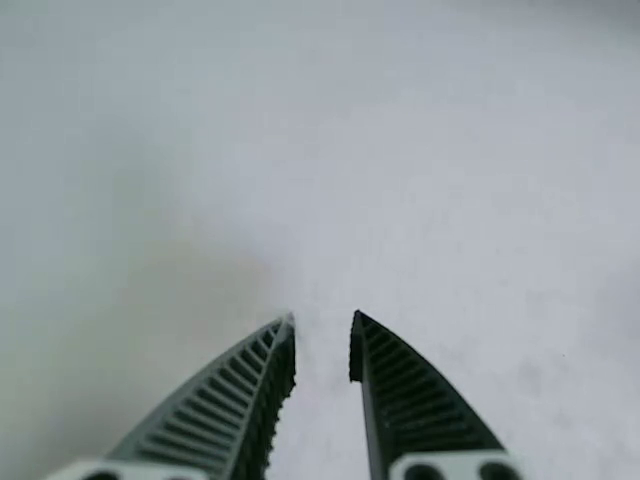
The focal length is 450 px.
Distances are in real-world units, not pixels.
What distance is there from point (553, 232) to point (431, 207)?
0.187ft

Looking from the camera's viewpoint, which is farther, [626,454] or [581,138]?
[581,138]

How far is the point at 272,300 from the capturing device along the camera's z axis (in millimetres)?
200

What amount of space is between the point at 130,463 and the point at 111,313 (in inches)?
5.26

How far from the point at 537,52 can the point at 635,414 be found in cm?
18.9

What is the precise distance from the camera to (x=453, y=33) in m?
0.261

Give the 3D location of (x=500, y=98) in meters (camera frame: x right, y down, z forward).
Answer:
(0.101, -0.071, 0.241)

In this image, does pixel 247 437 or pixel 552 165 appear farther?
pixel 552 165

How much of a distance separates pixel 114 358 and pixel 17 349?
4.2 centimetres

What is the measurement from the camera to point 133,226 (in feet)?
0.696

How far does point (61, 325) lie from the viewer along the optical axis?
197 millimetres

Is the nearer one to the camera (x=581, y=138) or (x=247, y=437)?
(x=247, y=437)

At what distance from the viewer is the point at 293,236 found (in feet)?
0.691

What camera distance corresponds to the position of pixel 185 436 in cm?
8.5

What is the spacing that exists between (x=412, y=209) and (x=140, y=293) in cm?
13.0

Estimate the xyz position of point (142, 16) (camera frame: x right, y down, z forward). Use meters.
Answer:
(-0.095, -0.124, 0.260)

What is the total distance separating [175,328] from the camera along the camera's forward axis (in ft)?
0.643

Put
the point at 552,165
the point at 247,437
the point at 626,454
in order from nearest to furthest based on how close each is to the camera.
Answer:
the point at 247,437, the point at 626,454, the point at 552,165

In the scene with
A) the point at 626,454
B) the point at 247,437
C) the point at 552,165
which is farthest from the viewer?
the point at 552,165

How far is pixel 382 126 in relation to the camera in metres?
0.232

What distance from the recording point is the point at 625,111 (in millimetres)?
239

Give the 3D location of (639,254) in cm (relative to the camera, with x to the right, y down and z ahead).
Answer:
(15.2, 0.9, 20.9)

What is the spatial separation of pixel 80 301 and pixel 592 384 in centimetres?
22.1
